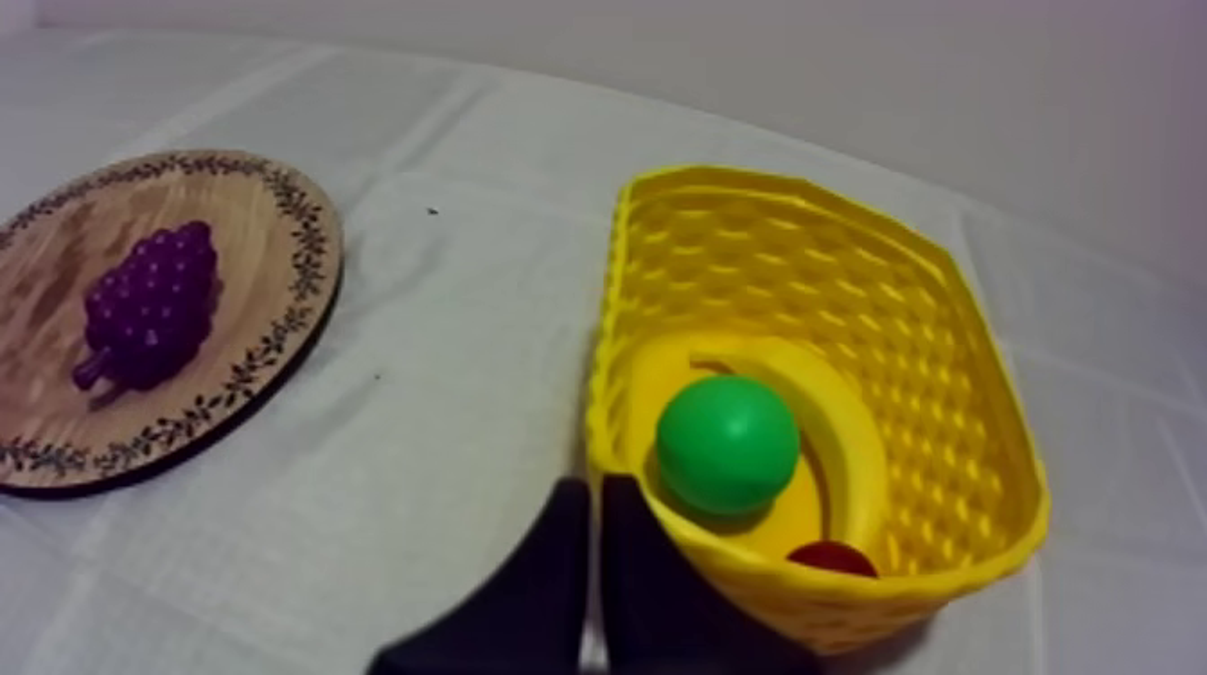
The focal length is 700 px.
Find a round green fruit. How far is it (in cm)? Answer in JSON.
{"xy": [726, 444], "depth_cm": 28.5}
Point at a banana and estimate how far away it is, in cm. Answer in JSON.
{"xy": [839, 431], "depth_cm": 33.1}
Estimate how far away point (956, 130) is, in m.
0.593
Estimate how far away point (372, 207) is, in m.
0.445
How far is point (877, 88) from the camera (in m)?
0.587
